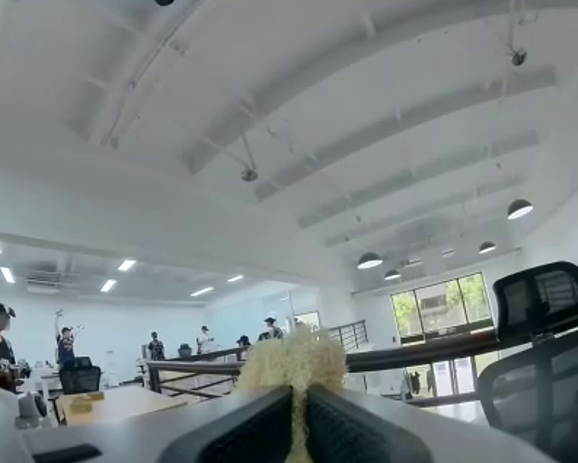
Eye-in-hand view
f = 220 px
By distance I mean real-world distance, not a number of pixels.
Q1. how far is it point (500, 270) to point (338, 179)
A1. Taking depth into account, point (500, 270) and point (338, 179) are 5.15 metres apart.

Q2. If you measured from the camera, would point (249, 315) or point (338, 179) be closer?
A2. In this photo, of point (249, 315) and point (338, 179), the one closer to the camera is point (338, 179).

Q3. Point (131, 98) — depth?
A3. Measured from the camera, point (131, 98) is 1.87 metres away.

